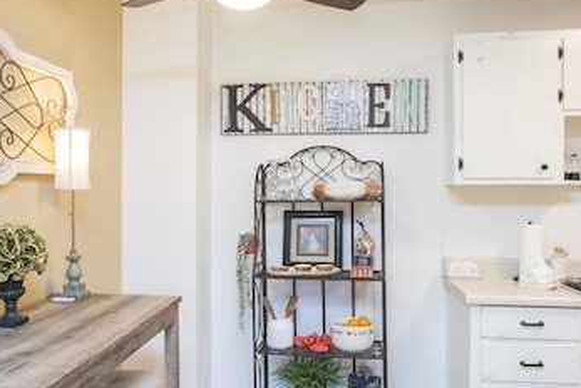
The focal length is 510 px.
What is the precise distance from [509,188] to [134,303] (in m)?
2.15

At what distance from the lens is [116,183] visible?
2.90 m

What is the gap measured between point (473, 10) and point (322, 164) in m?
1.26

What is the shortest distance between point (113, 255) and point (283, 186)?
3.50 feet

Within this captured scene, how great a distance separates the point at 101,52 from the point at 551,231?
2717 mm

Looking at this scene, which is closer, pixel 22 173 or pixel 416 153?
pixel 22 173

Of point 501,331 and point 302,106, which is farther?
point 302,106

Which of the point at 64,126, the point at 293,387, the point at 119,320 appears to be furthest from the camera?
the point at 293,387

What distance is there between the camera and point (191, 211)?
2911mm

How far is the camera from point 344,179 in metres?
3.05

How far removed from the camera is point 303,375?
9.34 ft

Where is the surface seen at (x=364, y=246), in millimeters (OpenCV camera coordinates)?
(402, 289, 2816)

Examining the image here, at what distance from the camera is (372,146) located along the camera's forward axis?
3060 mm

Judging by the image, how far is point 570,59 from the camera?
261cm

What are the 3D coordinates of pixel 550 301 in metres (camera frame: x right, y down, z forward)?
(1.20, 0.50, 2.41)

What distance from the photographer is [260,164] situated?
314 centimetres

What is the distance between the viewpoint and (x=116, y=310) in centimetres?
206

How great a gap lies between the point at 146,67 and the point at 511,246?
93.1 inches

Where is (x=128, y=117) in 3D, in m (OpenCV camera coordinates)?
(-0.96, -0.45, 2.96)

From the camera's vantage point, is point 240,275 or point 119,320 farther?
point 240,275

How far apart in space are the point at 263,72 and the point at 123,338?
1.93 meters

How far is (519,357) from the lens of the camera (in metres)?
2.44

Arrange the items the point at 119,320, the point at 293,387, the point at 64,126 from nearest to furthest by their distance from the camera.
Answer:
the point at 119,320 → the point at 64,126 → the point at 293,387
